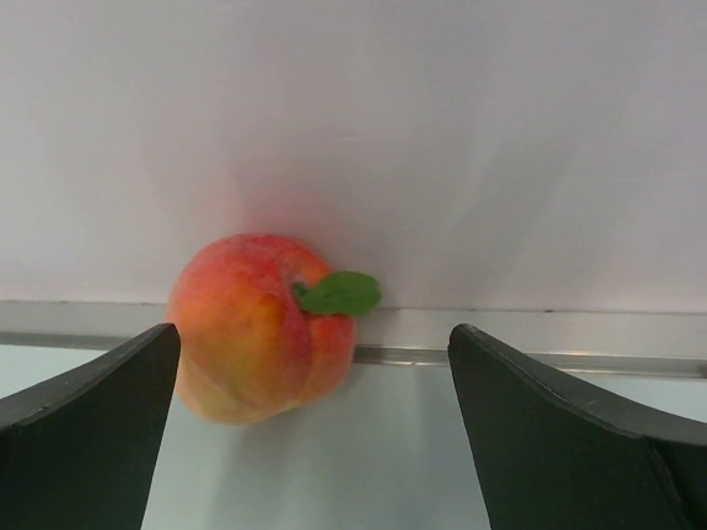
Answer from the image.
[INFO] the peach at 259,357 separation from fingertips (cm): 1.8
